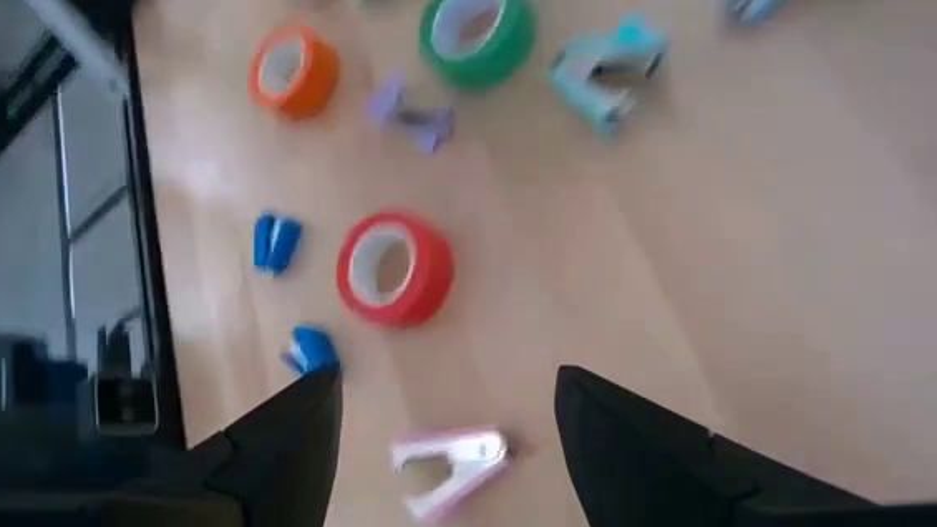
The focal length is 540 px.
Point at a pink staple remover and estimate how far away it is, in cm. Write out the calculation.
Location: (475, 449)
Endpoints: (446, 433), (458, 500)
Size in the image = √((458 − 446)² + (500 − 433)²) = 68 px
True size ≈ 3.1 cm
Distance from the camera = focal length × true size / size in the image = 540 × 3.1 / 68 = 24.6 cm
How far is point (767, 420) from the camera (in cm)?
20.7
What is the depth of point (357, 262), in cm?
30.5
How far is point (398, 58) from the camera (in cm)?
34.5
